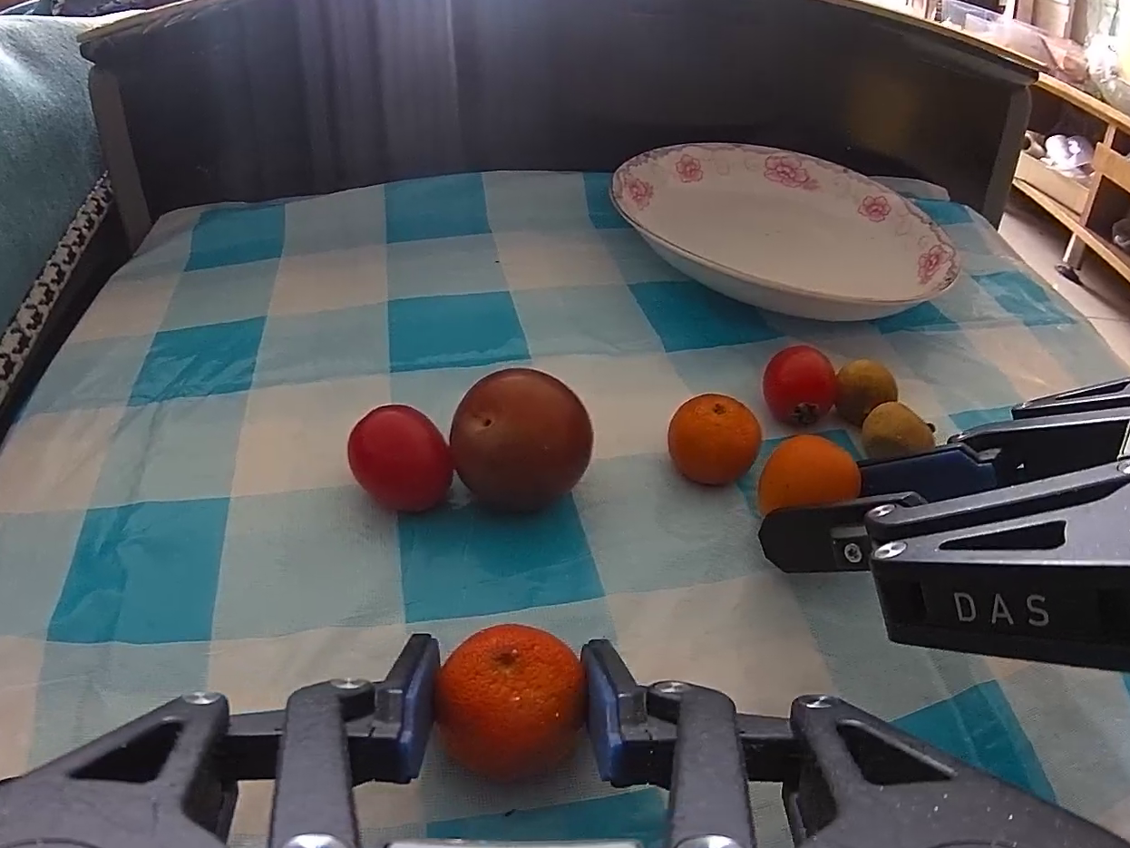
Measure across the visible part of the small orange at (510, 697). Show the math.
True size: about 3.3 cm
Endpoints: (510, 624), (510, 780)
Apparent size = 780 - 624 = 156 px
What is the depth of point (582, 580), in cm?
19.1
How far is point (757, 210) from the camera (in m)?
0.34
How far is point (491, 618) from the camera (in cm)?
18.1
